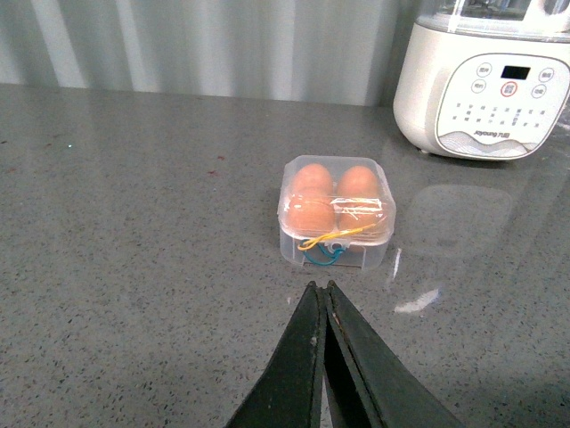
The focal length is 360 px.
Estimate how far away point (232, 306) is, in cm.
27.3
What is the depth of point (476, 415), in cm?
21.4
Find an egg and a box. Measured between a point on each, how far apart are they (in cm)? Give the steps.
Egg: pixel (313, 176), depth ≈ 33.5 cm
Box: pixel (337, 207), depth ≈ 29.7 cm
Difference in the image plane ≈ 3.5 cm
Depth difference = 33.5 - 29.7 = 3.8 cm
Distance = √(difference in the image plane² + depth difference²) = √(3.5² + 3.8²) = 5.2 cm
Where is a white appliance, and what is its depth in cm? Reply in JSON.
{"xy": [482, 94], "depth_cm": 43.7}
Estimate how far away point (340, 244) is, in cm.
29.9
